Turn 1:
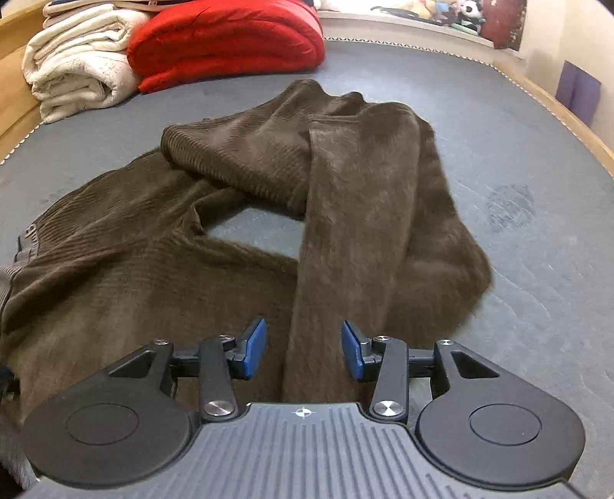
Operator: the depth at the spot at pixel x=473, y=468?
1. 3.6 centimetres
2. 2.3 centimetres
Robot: 1.
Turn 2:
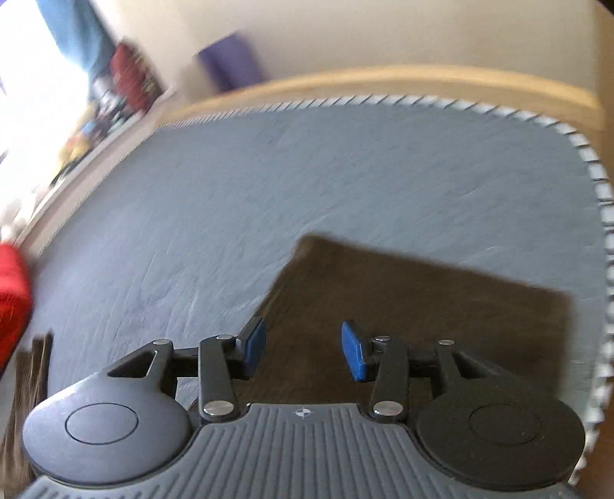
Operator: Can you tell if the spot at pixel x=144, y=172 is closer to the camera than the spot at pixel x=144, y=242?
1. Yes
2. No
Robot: 2.
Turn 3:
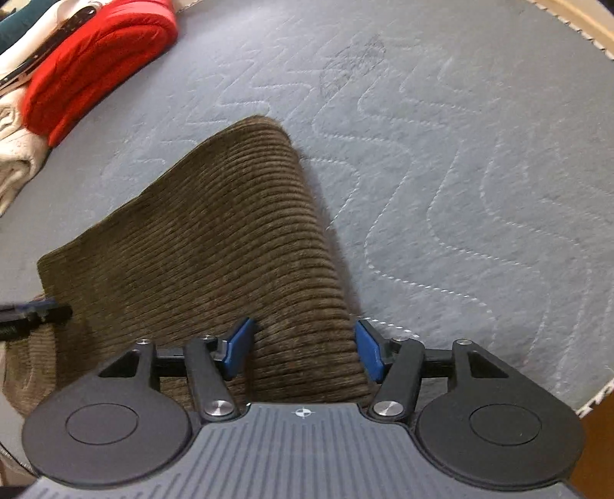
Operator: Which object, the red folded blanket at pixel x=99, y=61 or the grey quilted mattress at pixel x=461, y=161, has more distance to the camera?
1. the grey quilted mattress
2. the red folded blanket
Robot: 2.
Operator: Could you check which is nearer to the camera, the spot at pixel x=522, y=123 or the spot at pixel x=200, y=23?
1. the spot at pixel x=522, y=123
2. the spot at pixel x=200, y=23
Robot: 1.
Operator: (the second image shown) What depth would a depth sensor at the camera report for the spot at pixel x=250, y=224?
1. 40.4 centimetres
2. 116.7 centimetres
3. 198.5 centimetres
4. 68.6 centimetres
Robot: 1.
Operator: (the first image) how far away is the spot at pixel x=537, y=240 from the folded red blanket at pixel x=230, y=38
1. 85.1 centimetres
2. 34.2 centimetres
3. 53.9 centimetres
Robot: 1.
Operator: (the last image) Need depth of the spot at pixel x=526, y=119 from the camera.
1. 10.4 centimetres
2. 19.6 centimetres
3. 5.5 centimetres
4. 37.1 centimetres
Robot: 2.
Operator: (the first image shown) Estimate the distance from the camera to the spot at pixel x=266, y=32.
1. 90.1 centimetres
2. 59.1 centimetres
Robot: 2.
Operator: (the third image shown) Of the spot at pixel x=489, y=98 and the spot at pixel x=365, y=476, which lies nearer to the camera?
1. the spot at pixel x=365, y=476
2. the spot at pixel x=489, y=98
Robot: 1.
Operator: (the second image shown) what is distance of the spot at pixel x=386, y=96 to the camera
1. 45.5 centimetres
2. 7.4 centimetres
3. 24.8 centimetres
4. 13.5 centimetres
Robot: 1.
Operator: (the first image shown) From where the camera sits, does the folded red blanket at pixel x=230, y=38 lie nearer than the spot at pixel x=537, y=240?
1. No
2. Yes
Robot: 1.
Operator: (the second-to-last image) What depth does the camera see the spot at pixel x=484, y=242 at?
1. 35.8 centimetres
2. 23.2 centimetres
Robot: 2.
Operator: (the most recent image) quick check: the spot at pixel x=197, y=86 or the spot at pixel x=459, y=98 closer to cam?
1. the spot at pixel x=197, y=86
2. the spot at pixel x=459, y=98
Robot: 2.
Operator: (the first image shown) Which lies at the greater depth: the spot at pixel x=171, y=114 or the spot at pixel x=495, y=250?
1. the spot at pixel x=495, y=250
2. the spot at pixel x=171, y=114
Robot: 2.
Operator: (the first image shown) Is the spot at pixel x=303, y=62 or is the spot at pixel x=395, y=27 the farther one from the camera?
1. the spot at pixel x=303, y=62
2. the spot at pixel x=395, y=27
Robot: 2.
